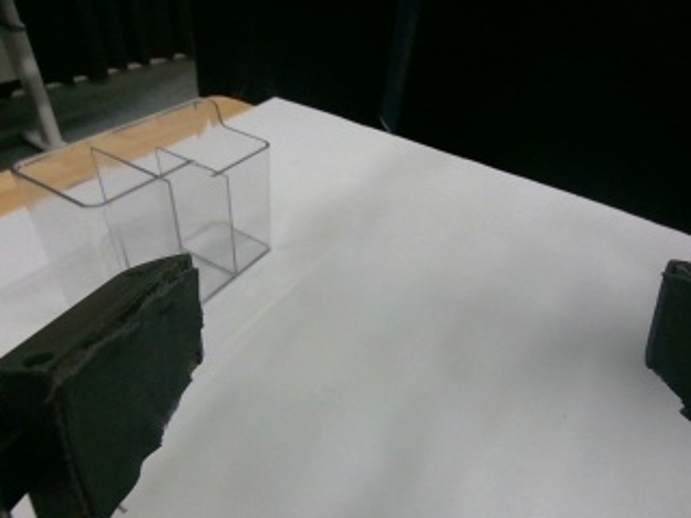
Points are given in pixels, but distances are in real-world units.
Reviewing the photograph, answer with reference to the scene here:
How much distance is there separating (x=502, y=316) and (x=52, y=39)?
7.684ft

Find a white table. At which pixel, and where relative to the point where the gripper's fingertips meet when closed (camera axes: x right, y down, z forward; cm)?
(441, 324), offset (4.7, 3.7, 20.2)

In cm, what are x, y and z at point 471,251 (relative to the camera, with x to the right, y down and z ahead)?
(10.4, -0.6, 37.9)

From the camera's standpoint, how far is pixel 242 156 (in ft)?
1.054

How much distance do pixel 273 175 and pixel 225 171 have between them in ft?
0.552

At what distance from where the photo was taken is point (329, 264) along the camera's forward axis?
1.166 feet

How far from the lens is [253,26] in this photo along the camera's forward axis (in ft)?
4.111

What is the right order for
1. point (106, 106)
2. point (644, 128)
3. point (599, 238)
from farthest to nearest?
1. point (106, 106)
2. point (644, 128)
3. point (599, 238)

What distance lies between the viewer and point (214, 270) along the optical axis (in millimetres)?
312

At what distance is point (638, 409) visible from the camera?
271 millimetres

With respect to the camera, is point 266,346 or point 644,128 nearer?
point 266,346

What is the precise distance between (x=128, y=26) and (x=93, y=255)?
2.449 meters

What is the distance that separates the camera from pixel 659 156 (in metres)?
0.629

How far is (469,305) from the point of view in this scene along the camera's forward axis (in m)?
0.331

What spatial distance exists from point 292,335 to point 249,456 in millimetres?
81

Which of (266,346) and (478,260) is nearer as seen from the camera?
(266,346)

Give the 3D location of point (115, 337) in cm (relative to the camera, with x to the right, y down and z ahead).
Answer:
(-3.1, 1.1, 6.6)

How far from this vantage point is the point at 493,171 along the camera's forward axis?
49.1 cm
